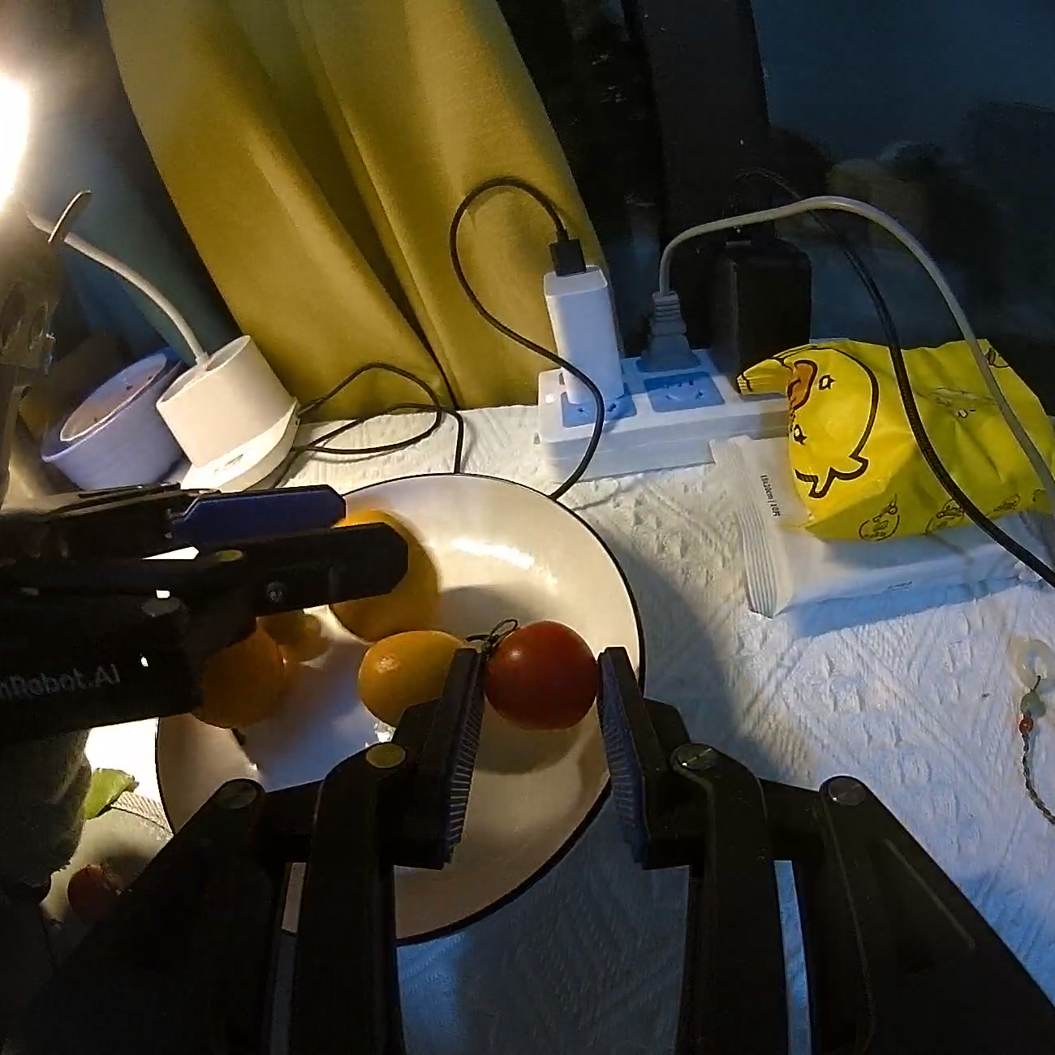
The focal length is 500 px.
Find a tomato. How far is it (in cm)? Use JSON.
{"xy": [544, 675], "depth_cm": 11.0}
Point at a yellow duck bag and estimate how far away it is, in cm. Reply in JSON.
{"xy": [863, 481], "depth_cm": 13.3}
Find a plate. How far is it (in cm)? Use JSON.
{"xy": [512, 554], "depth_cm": 18.6}
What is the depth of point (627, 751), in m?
0.08
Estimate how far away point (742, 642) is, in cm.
15.6
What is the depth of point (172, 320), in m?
0.26
